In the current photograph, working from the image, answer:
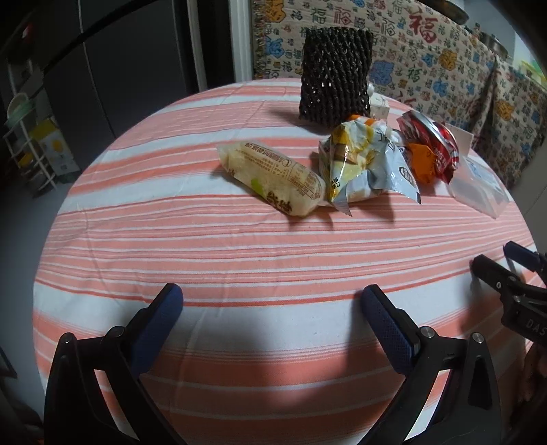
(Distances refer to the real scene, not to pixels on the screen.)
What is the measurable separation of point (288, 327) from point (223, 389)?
0.048m

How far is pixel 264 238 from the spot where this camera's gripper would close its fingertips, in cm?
2.8

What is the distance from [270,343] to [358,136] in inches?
5.60

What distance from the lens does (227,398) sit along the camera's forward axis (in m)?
0.076

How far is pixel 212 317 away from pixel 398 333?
89 millimetres

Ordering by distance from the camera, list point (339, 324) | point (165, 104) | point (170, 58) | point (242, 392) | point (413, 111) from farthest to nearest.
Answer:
point (165, 104), point (170, 58), point (413, 111), point (339, 324), point (242, 392)

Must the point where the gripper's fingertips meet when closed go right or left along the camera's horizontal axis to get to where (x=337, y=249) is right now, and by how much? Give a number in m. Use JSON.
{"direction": "right", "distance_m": 0.041}

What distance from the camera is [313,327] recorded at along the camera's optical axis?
0.099 meters

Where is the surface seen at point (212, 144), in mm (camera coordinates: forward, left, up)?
(196, 60, 83)

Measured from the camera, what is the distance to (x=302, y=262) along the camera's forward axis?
0.122m

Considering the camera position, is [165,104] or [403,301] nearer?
[403,301]

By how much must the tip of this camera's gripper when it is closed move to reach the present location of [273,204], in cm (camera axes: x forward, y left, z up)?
(1.4, -0.1, 5.0)

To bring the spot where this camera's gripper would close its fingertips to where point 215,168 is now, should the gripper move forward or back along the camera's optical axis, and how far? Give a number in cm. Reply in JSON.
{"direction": "forward", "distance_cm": 4.1}

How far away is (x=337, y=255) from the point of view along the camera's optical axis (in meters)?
0.124

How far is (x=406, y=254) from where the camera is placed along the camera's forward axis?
0.406 ft

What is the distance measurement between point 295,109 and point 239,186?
16.2 cm

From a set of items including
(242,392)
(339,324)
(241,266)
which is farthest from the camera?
(241,266)

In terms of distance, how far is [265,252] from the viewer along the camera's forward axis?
125 millimetres

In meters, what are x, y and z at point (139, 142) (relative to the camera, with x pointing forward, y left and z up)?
(0.211, 0.165, 0.104)

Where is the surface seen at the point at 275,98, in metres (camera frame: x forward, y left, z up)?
(0.270, -0.005, 0.188)

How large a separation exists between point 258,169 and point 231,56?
0.555 m

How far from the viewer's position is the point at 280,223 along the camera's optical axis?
13.8cm

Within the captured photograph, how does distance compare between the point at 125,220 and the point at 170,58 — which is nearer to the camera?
the point at 125,220

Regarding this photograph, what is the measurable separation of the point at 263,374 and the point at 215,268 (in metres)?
0.065

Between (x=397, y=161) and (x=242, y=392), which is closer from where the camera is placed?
(x=242, y=392)

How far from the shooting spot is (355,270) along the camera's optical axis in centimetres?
11.8

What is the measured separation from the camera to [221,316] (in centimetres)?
10.2
